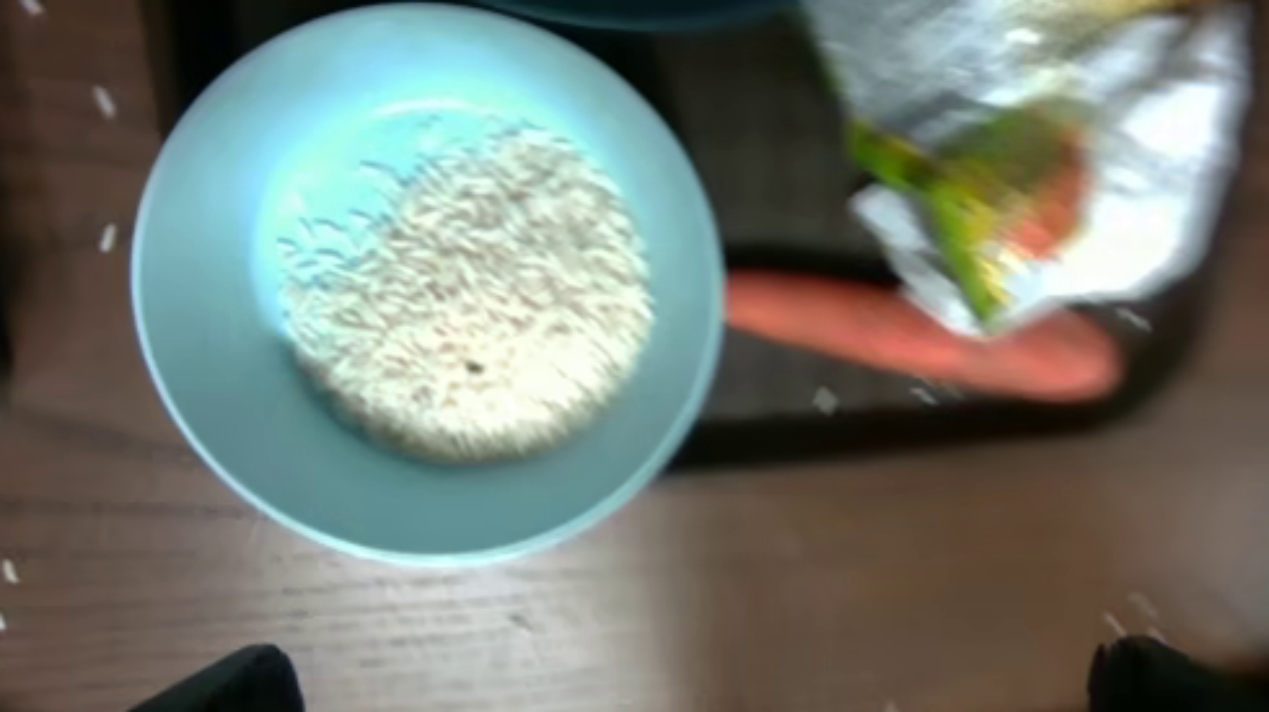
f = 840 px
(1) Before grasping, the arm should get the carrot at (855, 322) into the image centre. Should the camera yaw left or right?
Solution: right
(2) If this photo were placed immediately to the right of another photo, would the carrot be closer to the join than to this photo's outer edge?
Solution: no
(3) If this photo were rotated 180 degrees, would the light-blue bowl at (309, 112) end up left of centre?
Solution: no
